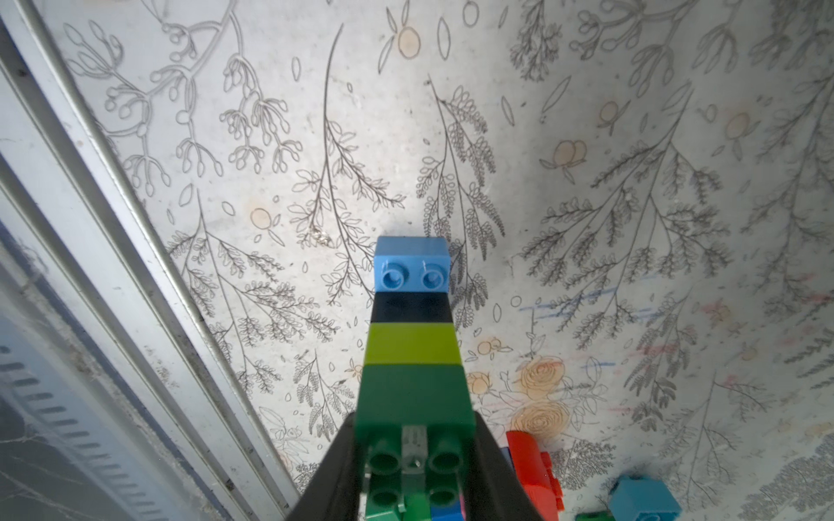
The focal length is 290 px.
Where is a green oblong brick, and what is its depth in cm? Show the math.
Position in the image: (401, 342)
Edges: (366, 344), (457, 343)
Size in pixels = √((457 - 366)² + (344 - 343)²) = 91 px
Actual size ≈ 3.1 cm
Distance from the camera = focal length × actual size / size in pixels = 290 × 3.1 / 91 = 9.9 cm
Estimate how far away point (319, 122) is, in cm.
11.5
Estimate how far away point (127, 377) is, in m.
0.169
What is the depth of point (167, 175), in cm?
12.2
